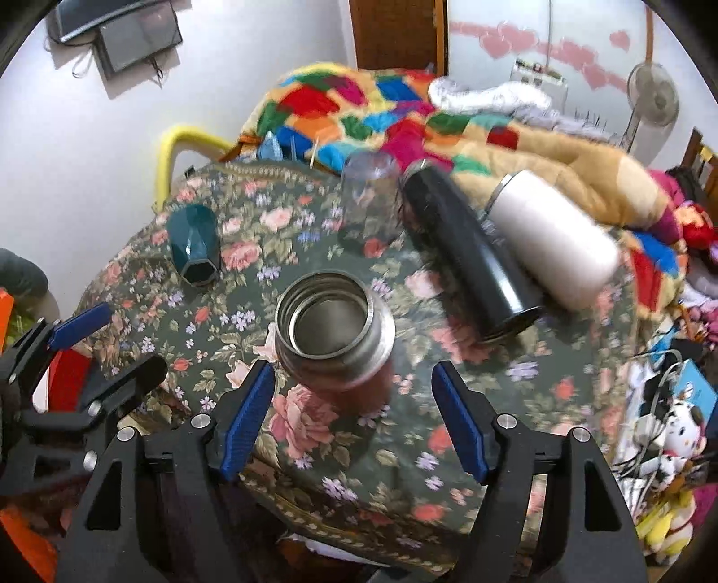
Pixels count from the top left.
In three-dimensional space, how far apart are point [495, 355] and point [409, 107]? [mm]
Estimated: 761 mm.
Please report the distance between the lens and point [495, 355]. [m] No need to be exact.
Approximately 0.22 m.
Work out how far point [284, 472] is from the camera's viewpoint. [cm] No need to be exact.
It's roughly 20 cm from the lens.
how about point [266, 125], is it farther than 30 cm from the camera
Yes
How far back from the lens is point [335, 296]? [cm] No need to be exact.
Maybe 13 cm.
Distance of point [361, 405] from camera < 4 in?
No
